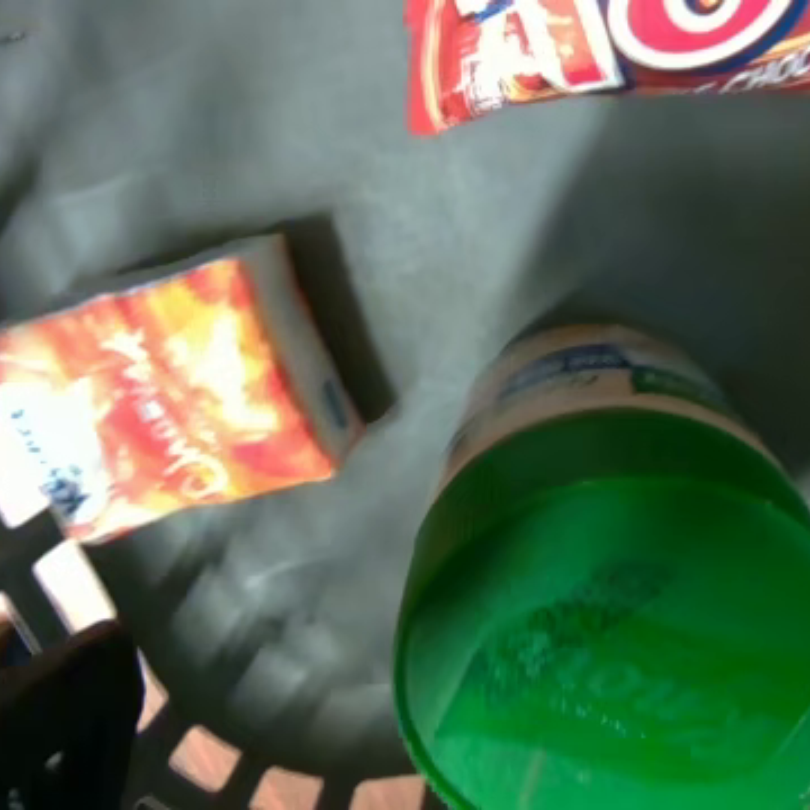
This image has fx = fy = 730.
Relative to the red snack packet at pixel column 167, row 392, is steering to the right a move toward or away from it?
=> Away from
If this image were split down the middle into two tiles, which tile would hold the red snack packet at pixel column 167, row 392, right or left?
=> Left
